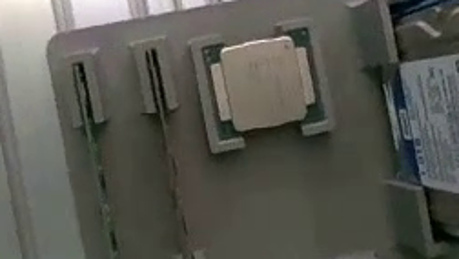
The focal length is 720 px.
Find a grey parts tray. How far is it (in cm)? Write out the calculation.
Pixel: (292, 194)
Opposite edges: (81, 226), (396, 168)
Size in pixels = sqrt((396 - 81)^2 + (226 - 168)^2) = 320 px
Actual size ≈ 16.7 cm
Distance from the camera = focal length * actual size / size in pixels = 720 * 16.7 / 320 = 37.6 cm
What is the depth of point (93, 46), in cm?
37.1
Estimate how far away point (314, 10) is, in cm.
37.6
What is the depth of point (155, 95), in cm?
35.2
